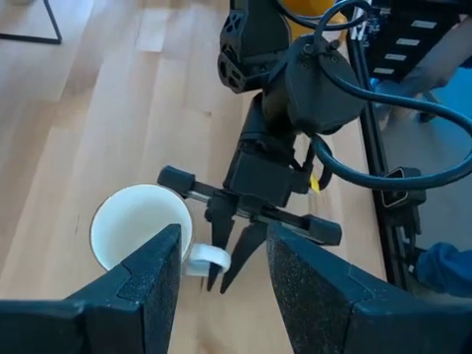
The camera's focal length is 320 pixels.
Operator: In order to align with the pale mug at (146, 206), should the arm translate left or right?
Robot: For the pale mug at (146, 206), it's left.
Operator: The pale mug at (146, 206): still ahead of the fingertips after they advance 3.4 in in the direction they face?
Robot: Yes.
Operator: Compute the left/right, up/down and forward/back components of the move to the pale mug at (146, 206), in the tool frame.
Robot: Shift 2.2 in left, 2.7 in down and 6.8 in forward.
